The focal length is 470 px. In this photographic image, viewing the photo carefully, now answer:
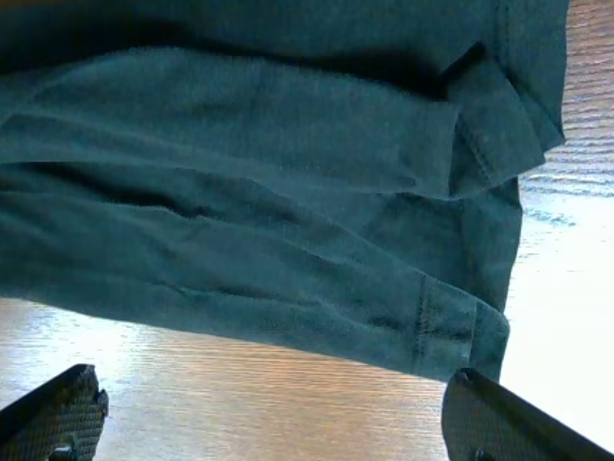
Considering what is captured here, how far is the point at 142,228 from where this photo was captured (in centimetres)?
23.7

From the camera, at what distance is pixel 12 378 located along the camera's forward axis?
31.7cm

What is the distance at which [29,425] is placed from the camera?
0.07m

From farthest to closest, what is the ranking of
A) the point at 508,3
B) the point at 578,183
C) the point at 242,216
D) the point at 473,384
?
the point at 242,216 > the point at 578,183 > the point at 508,3 > the point at 473,384

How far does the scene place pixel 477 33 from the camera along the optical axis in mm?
172

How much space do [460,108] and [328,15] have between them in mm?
62

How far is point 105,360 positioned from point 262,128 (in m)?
0.19

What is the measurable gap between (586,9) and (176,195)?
0.596 ft

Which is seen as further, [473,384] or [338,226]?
[338,226]

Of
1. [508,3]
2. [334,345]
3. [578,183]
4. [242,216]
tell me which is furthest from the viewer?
[334,345]

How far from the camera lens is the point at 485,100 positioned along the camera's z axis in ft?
0.57

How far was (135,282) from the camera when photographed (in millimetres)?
251

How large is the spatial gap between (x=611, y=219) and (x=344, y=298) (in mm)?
117

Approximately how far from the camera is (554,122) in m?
0.18

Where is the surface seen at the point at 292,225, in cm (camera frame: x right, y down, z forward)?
(-0.7, -0.2, 22.0)

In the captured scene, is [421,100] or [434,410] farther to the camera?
[434,410]

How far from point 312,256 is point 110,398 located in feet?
0.61

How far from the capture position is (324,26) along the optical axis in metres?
0.18

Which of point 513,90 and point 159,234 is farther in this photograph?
point 159,234

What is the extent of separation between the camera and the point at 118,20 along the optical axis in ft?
0.64

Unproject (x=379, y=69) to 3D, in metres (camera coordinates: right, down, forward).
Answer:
(0.028, -0.063, 0.184)

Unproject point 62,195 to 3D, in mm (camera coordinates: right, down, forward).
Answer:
(-129, -18, 235)

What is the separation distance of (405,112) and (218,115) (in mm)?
77
